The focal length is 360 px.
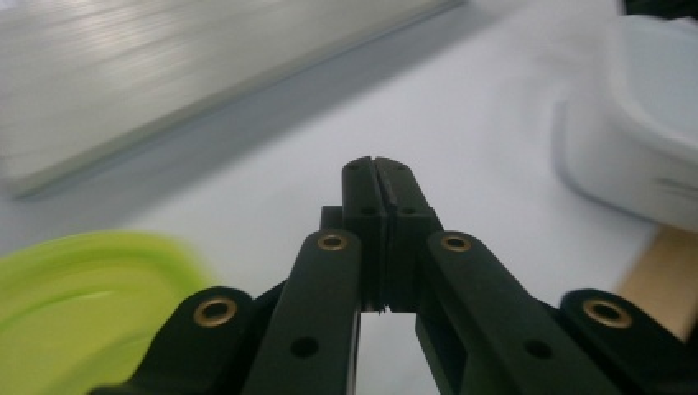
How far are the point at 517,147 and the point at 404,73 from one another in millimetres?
102

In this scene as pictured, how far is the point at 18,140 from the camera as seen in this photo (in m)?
0.186

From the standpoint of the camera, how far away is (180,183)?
0.201 meters

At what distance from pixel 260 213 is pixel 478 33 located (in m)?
0.261

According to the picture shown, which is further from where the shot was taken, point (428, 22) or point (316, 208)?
point (428, 22)

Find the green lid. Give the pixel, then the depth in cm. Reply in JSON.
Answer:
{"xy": [74, 303], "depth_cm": 15.4}

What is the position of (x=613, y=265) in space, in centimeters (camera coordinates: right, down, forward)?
(15.4, 4.0, 20.7)

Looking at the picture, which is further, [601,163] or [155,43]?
[155,43]

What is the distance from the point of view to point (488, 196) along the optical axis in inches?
8.78

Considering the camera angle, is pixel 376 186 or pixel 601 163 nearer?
pixel 376 186

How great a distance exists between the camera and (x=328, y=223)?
0.313ft

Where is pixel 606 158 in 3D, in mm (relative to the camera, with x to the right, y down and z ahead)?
(148, -22, 204)

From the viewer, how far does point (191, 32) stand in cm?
25.3

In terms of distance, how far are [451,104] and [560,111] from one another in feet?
0.294

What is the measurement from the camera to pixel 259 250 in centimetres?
18.5

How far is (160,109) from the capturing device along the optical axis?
0.210 meters

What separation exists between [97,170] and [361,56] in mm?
198

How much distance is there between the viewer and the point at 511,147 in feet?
0.818
